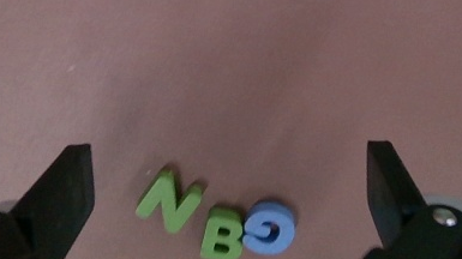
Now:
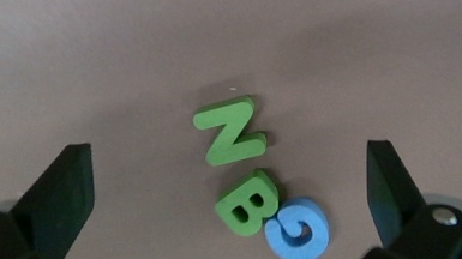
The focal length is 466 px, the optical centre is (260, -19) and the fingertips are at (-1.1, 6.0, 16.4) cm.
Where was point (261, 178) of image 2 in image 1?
[216, 215]
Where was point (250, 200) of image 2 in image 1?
[219, 234]
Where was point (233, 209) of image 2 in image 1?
[213, 248]
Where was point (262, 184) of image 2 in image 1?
[219, 219]
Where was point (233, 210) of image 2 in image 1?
[214, 249]
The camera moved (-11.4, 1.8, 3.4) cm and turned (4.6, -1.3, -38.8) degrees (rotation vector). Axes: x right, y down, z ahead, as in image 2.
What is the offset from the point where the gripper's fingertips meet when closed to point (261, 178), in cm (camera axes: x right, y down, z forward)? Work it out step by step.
In image 1: (216, 215)
Lens distortion: small
Corrected for the turn = (216, 215) rotated by (-4.6, 1.3, 38.8) degrees = (70, 180)
Disparity in x = 70 − 261 = -191 px
Pixels from centre = 70 − 260 = -190 px
Depth = (focal length × move right − pixels from centre × move ahead) ÷ disparity = (466 × (-11.4) − (-190) × 3.4) ÷ (-191) = (-5312.4 − (-646)) ÷ (-191) = -4666.4 ÷ (-191) = 24.4 cm
Right of the camera = (x − centre x) × depth ÷ focal length = (261 − 260) × 24.4 ÷ 466 = 0.1 cm
Down from the camera = (y − centre y) × depth ÷ focal length = (178 − (-19)) × 24.4 ÷ 466 = 10.3 cm
Offset = (right, down, depth) − fingertips = (0.1, 10.3, 24.4) − (-1.1, 6.0, 16.4) = (1.2, 4.3, 8.0) cm
Is that point where the fingertips would close? no
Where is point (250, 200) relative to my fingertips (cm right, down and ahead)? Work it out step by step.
In image 1: (219, 234)
Lens distortion: small
Corrected for the turn = (219, 234) rotated by (-4.6, 1.3, 38.8) degrees = (60, 197)
Disparity in x = 60 − 250 = -190 px
Pixels from centre = 60 − 260 = -200 px
Depth = (focal length × move right − pixels from centre × move ahead) ÷ disparity = (466 × (-11.4) − (-200) × 3.4) ÷ (-190) = (-5312.4 − (-680)) ÷ (-190) = -4632.4 ÷ (-190) = 24.4 cm
Right of the camera ≈ -0.6 cm
Down from the camera ≈ 11.6 cm
Offset = (right, down, depth) − fingertips = (-0.6, 11.6, 24.4) − (-1.1, 6.0, 16.4) = (0.5, 5.6, 8.0) cm
Is that point where the fingertips would close? no
